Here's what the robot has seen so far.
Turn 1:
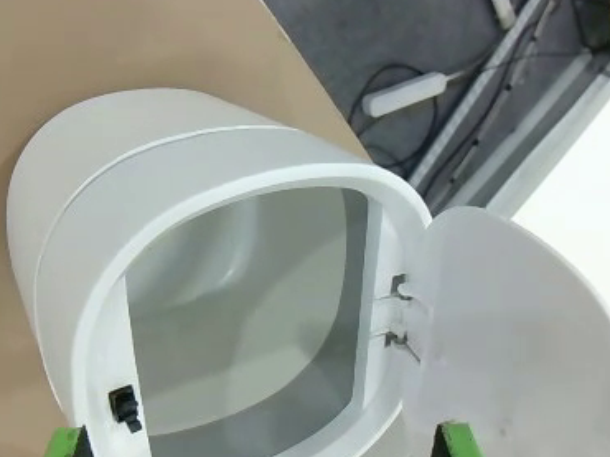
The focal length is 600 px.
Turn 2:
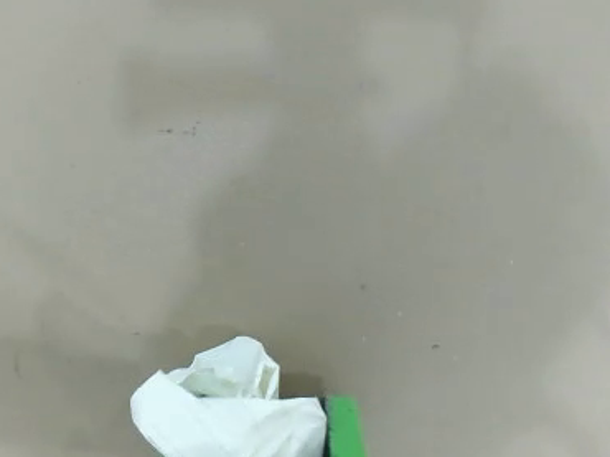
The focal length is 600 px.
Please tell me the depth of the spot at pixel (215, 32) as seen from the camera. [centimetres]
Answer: 13.3 cm
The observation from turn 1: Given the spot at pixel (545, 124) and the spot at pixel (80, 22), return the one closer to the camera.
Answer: the spot at pixel (80, 22)
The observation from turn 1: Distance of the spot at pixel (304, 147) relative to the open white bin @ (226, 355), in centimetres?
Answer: 14.0 cm
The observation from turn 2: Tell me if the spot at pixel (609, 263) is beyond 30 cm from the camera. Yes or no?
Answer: no
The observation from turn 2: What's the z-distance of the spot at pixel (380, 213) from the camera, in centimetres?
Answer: 14.5 cm
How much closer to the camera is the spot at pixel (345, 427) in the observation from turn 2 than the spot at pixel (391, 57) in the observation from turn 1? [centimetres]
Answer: 135.5 cm
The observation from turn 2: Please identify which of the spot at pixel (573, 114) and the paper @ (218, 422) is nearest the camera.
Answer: the paper @ (218, 422)
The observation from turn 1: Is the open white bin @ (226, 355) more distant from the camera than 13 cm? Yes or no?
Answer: yes
